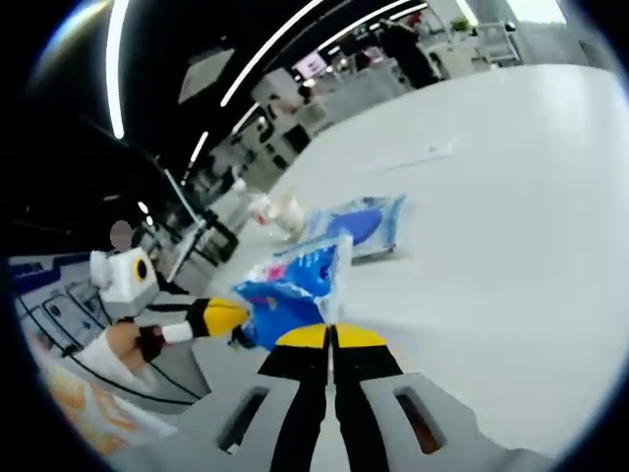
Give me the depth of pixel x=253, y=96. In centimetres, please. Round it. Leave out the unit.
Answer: 369
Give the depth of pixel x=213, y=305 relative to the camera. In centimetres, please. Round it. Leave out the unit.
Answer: 18
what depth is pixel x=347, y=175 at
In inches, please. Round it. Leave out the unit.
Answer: 20
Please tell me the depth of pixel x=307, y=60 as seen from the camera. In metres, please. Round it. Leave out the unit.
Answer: 2.64
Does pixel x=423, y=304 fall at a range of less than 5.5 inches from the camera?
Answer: no
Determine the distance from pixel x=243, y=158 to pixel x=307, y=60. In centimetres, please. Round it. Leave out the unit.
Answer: 276
